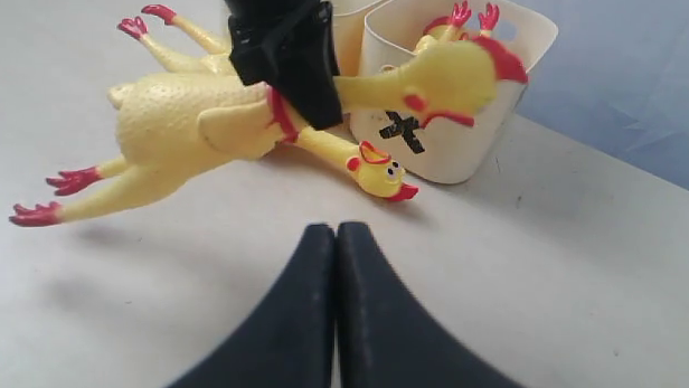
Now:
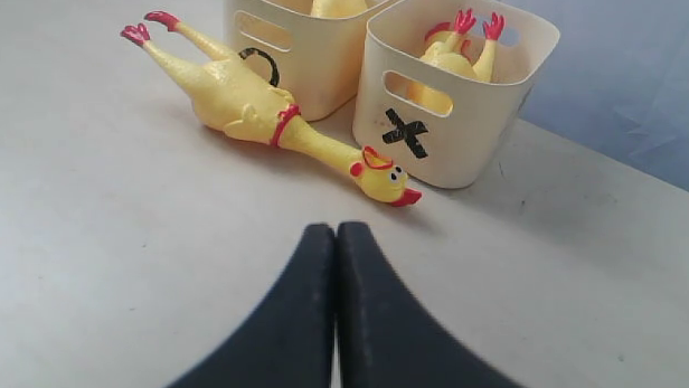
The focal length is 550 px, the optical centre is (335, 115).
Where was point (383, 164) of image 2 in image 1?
[380, 159]
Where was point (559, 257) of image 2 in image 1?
[555, 253]
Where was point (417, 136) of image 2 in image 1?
[414, 132]
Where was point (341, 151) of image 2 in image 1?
[338, 145]
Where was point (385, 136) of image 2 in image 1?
[382, 132]
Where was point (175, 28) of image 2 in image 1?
[172, 21]
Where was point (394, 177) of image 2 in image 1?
[391, 172]
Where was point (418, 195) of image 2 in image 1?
[415, 190]
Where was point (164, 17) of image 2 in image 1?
[162, 10]
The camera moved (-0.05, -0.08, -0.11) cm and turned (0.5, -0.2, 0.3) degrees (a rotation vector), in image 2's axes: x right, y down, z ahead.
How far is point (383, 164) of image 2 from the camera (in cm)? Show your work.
Same point in image 1: (380, 159)
Lens distortion: small
Without the rotation = (380, 159) rotated by (-0.5, 0.2, -0.3) degrees = (382, 164)
Disparity in x = 382 - 383 = -1 px, too small to triangulate
Depth ≈ 53.7 cm
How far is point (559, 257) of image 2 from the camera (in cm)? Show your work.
Same point in image 1: (555, 253)
Lens distortion: small
Without the rotation = (555, 253) rotated by (-0.5, 0.2, -0.3) degrees = (558, 257)
Disparity in x = 558 - 559 = -1 px, too small to triangulate
Depth ≈ 54.2 cm
